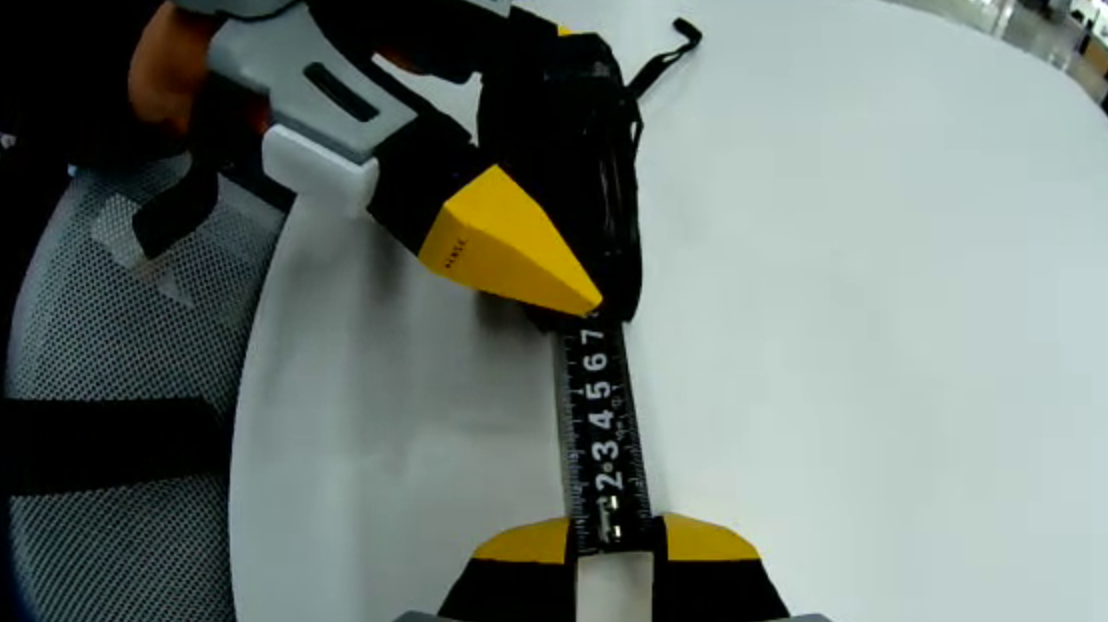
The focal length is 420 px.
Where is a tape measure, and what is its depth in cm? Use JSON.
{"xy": [609, 509], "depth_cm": 10.9}
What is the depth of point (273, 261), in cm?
19.9
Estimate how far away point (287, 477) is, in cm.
13.7
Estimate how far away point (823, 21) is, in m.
0.277
